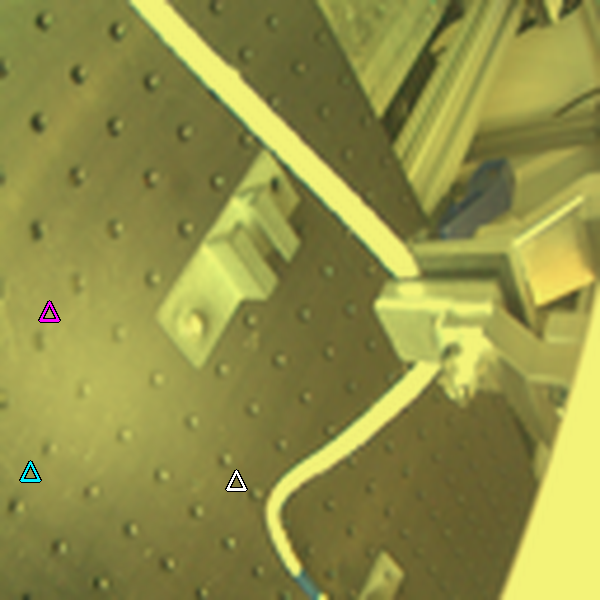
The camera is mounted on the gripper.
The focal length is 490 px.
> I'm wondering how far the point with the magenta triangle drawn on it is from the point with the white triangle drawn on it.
11.4 centimetres
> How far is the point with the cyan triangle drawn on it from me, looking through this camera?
18.4 centimetres
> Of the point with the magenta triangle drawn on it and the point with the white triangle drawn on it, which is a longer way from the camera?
the point with the white triangle drawn on it
